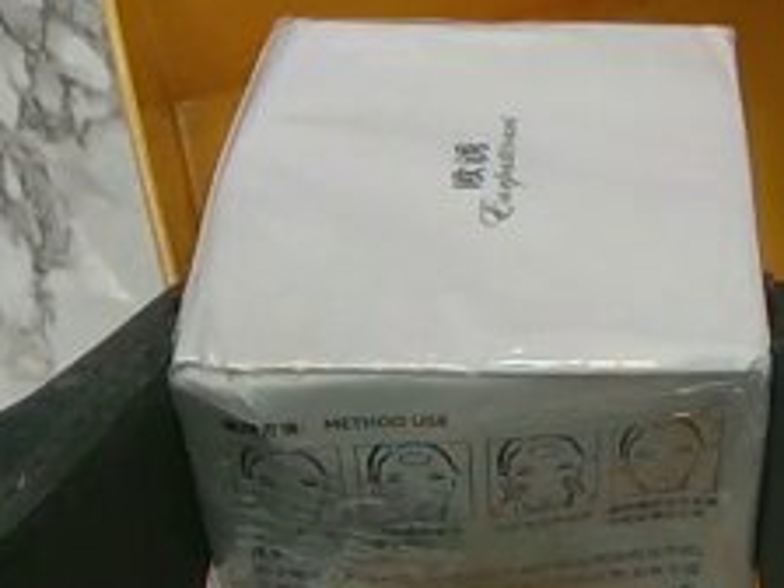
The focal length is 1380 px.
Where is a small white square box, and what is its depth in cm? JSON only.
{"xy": [474, 306], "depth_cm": 12.5}
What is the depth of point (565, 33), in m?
0.160
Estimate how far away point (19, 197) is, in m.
0.367
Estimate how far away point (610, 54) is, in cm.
15.6
